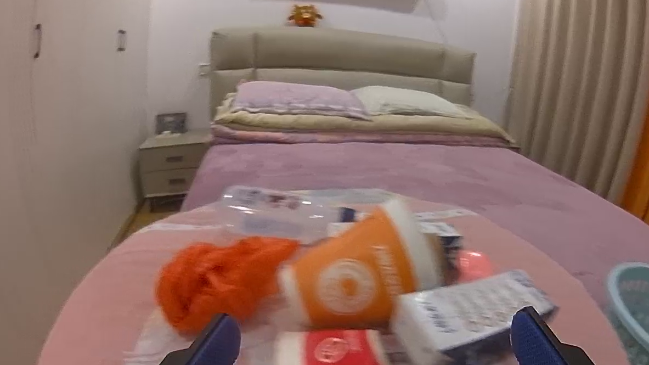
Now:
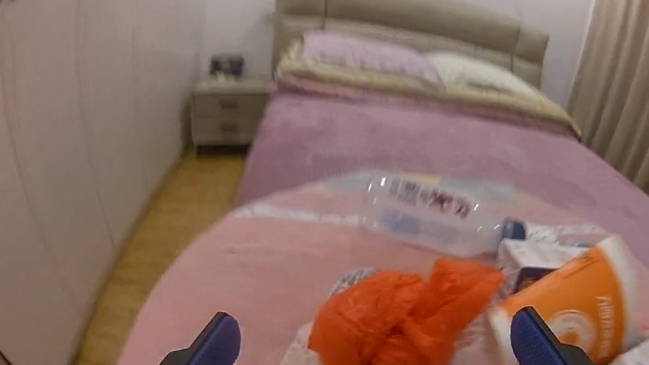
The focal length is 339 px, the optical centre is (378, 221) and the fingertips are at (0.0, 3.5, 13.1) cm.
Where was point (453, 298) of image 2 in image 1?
[246, 258]
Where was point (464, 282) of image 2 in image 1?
[257, 246]
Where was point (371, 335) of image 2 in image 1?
[184, 283]
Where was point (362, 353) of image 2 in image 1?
[181, 298]
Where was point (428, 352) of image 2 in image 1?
[224, 295]
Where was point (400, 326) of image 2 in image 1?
[206, 277]
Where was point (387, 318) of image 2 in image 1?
[195, 272]
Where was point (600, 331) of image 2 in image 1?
[381, 277]
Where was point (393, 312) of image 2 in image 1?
[199, 267]
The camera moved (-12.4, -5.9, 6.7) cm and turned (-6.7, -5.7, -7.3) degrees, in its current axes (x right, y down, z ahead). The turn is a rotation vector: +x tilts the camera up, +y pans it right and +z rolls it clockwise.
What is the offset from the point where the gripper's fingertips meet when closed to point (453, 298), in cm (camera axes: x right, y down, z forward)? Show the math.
Match in image 1: (246, 258)
Lens distortion: too large to triangulate
Estimated depth ≈ 19.6 cm
Right of the camera ≈ 4.5 cm
Down from the camera ≈ 4.6 cm
Offset = (right, down, depth) - fingertips = (4.5, 4.6, 19.6) - (0.0, 3.5, 13.1) = (4.5, 1.1, 6.5) cm
Between the fingers? no
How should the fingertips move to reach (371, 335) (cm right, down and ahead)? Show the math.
Match in image 1: (184, 283)
Lens distortion: too large to triangulate
Estimated depth ≈ 17.4 cm
Right of the camera ≈ -0.3 cm
Down from the camera ≈ 6.1 cm
Offset = (right, down, depth) - fingertips = (-0.3, 6.1, 17.4) - (0.0, 3.5, 13.1) = (-0.3, 2.6, 4.3) cm
Between the fingers? no
